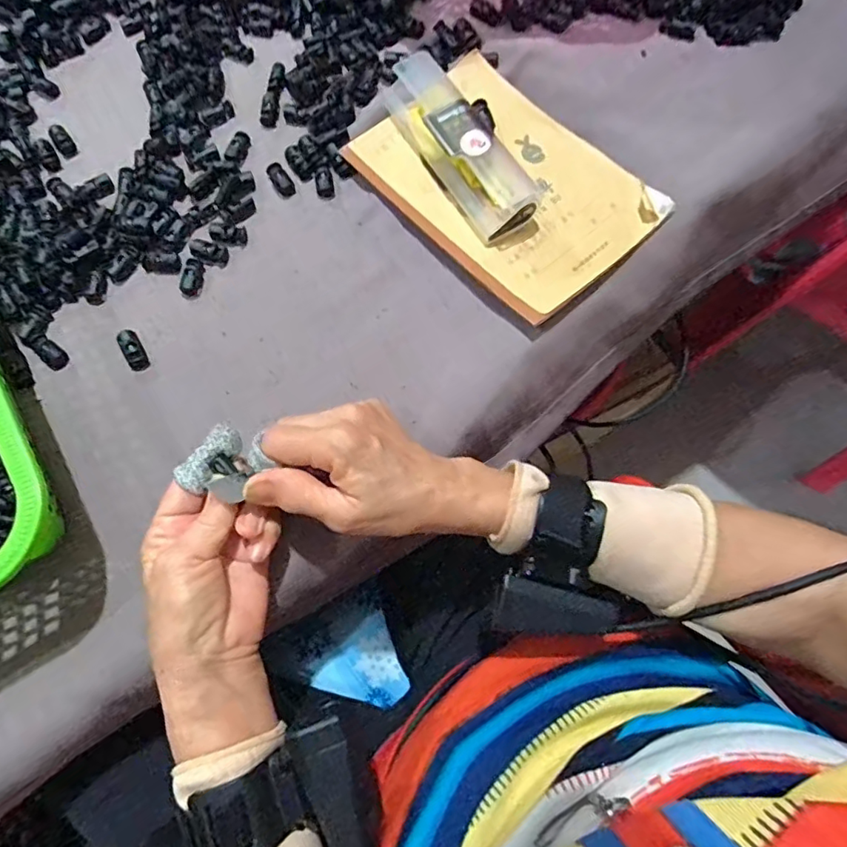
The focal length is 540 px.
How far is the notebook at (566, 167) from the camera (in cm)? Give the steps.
Edge pixels: (385, 118), (582, 293)
True size ≈ 19.8 cm
Size in pixels = sqrt((582 - 385)^2 + (293 - 118)^2) = 264 px
Distance = focal length * true size / size in pixels = 540 * 19.8 / 264 = 40.5 cm
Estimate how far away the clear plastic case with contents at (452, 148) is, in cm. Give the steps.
Edge pixels: (399, 61), (521, 224)
True size ≈ 15.0 cm
Size in pixels = sqrt((521 - 399)^2 + (224 - 61)^2) = 204 px
Distance = focal length * true size / size in pixels = 540 * 15.0 / 204 = 39.7 cm
